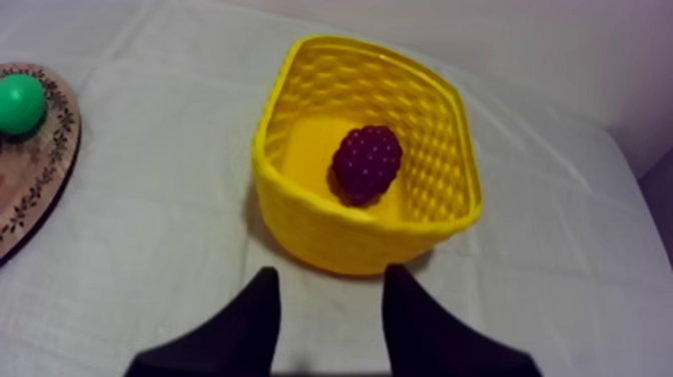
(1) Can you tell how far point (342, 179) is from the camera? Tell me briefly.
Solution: Estimated at 366 mm.
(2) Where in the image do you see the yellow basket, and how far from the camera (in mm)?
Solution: (300, 232), 278 mm
